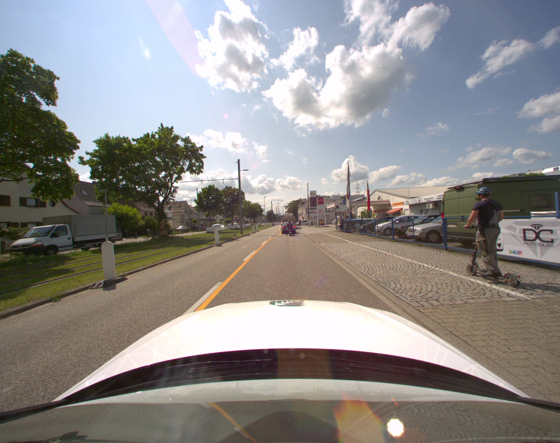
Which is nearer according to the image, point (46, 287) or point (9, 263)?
point (46, 287)

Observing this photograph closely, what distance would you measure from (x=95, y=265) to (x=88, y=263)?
4.14 ft

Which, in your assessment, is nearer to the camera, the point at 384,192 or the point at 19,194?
the point at 19,194

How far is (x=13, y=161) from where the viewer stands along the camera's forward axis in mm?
11446

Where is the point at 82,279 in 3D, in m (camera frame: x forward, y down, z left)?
(6.57, 1.74, 5.99)

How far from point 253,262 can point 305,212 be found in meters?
60.6

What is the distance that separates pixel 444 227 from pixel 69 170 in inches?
859

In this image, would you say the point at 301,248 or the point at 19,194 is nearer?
the point at 301,248

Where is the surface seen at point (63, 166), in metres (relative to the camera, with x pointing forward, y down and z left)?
(13.83, -3.48, 13.82)

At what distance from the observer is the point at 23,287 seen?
6.38m

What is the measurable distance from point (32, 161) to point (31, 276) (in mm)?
7103

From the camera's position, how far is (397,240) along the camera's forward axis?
12122 mm

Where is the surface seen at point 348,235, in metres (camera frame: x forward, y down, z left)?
(17.47, 1.15, -5.69)

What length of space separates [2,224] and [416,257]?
38.4 metres

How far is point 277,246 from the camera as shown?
41.8ft

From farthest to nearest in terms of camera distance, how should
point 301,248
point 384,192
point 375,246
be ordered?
1. point 384,192
2. point 301,248
3. point 375,246

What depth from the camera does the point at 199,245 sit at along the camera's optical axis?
16.4 metres

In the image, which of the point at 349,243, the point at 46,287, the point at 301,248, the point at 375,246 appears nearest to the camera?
the point at 46,287

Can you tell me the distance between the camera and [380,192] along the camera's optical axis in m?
50.1

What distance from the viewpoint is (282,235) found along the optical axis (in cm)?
2301

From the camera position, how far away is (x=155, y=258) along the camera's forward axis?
1062 cm

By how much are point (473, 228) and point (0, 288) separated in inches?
505

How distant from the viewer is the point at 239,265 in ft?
24.2
